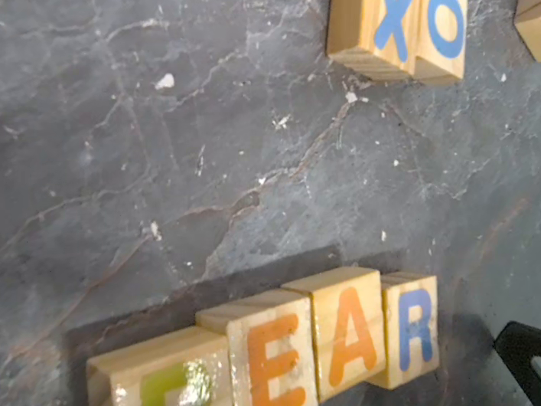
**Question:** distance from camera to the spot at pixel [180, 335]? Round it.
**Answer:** 5 in.

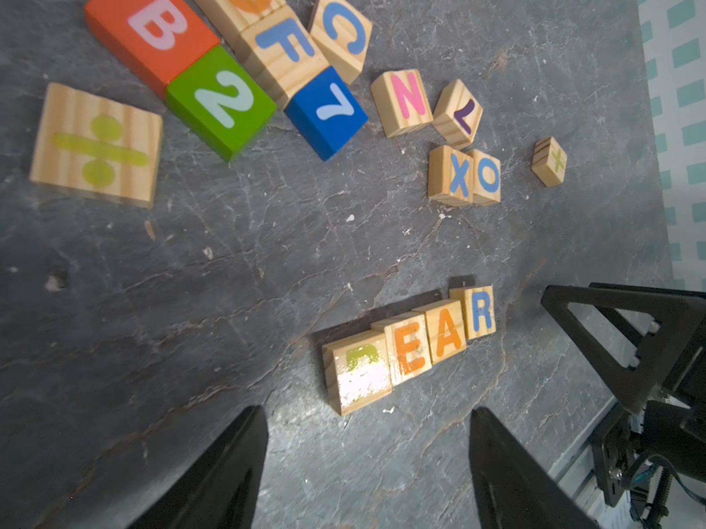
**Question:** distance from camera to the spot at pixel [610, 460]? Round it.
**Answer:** 11 in.

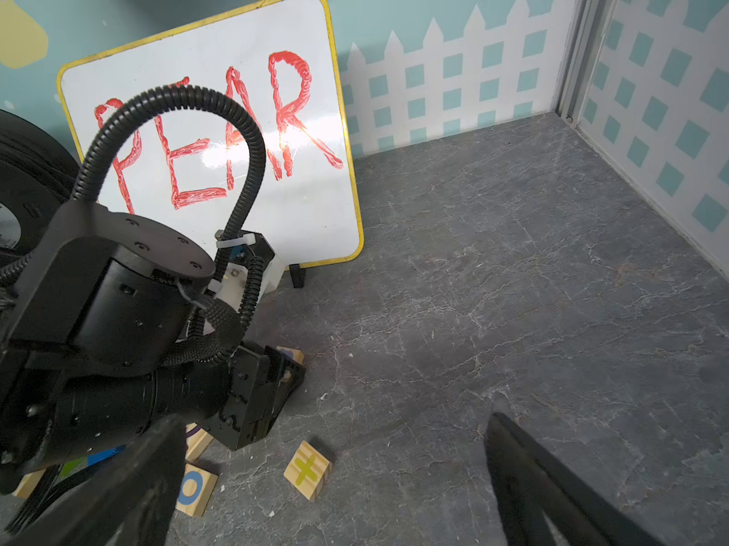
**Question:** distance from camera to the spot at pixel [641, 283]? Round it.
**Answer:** 13 in.

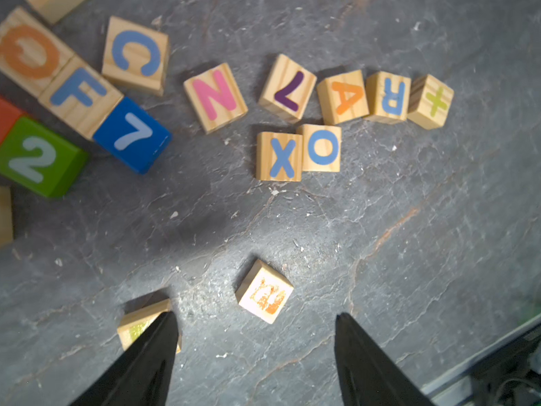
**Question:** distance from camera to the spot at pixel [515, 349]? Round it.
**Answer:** 11 in.

